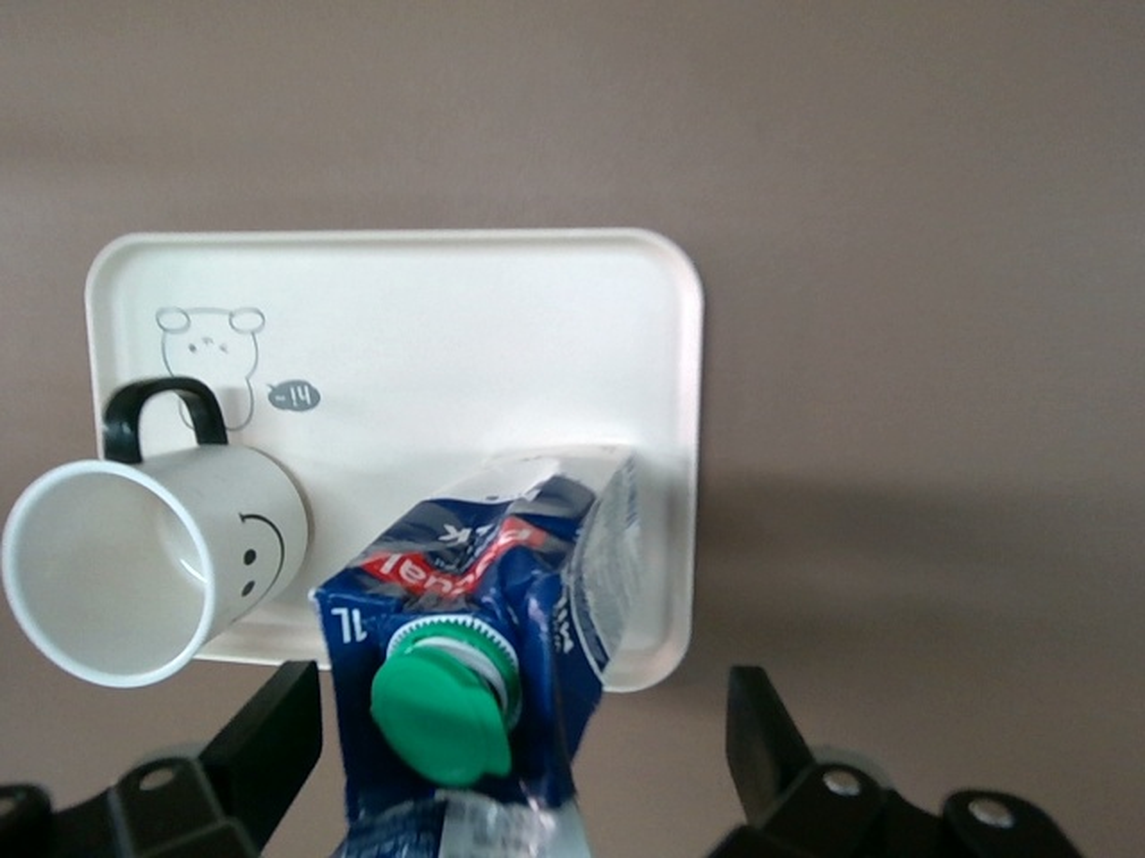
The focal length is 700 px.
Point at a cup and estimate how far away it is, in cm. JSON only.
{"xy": [163, 556], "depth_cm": 35.0}
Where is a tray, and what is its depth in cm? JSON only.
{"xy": [449, 304], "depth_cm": 33.3}
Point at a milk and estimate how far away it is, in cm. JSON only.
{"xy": [485, 610], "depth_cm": 14.7}
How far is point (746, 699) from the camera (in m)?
0.131
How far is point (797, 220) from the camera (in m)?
0.310
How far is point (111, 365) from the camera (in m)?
0.356
